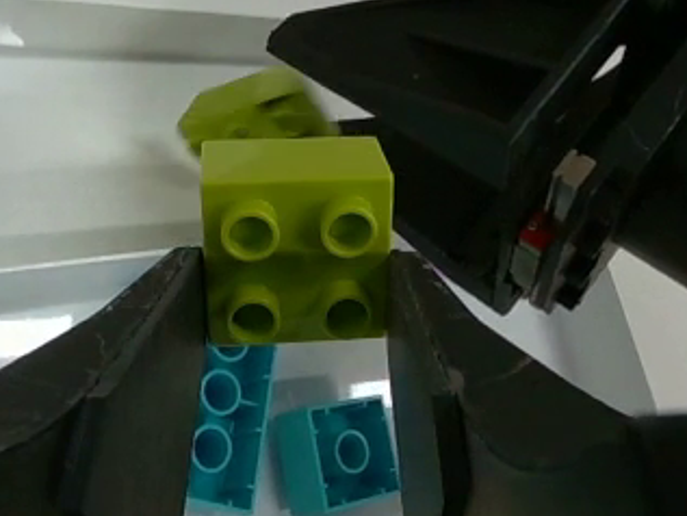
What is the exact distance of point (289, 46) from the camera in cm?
21.9

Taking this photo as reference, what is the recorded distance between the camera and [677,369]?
1.414 ft

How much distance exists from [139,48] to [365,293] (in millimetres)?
176

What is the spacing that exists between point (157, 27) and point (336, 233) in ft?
0.532

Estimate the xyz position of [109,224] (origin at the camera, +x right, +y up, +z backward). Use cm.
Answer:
(-7.4, 1.1, -26.7)

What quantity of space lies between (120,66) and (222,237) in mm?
170

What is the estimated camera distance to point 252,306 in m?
0.148

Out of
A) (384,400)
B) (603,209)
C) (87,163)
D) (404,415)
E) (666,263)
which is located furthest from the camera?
(384,400)

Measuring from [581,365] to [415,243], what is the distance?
148 millimetres

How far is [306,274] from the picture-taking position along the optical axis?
0.478ft

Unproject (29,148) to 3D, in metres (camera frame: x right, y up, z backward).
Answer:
(-0.097, 0.034, -0.258)

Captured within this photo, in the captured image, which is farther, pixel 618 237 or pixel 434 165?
pixel 434 165

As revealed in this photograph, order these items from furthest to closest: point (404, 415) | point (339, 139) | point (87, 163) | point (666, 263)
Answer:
point (87, 163) > point (666, 263) > point (339, 139) > point (404, 415)

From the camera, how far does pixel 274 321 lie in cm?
14.8

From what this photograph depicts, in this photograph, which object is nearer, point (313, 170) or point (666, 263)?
point (313, 170)

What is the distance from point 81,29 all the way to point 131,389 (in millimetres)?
201

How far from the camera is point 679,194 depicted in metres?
0.208

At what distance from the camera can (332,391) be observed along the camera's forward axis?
0.985ft

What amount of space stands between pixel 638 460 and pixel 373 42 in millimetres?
188

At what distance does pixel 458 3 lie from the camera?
21.9 cm

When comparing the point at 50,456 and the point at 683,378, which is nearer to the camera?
the point at 50,456

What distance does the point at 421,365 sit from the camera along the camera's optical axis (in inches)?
3.94

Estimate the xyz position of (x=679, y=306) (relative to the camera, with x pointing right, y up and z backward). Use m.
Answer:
(0.176, -0.025, -0.447)
